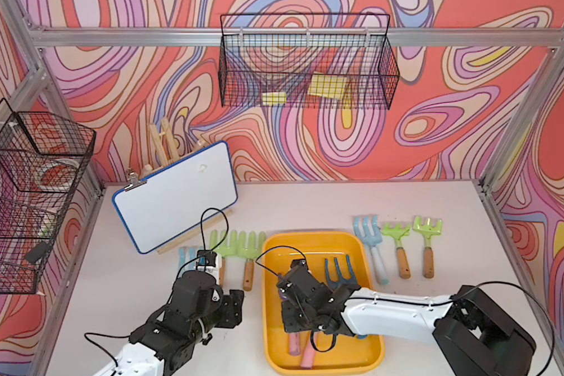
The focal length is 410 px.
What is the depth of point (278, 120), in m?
1.114
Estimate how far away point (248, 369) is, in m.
0.883
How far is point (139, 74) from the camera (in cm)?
100.0
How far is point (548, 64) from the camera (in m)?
0.953
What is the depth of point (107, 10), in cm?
88.6
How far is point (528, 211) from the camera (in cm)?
107.8
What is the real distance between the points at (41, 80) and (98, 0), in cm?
23.6
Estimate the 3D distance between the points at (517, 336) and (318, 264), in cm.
56.3
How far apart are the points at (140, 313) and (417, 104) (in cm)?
85.4
